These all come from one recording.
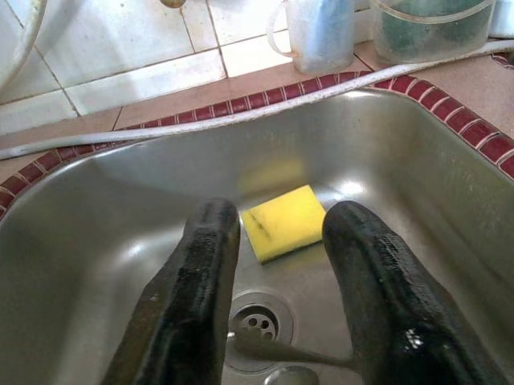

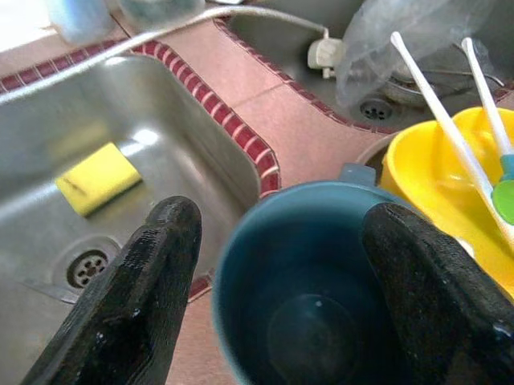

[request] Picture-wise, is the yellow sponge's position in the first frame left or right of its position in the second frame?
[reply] right
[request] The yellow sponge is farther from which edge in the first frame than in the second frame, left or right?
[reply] left
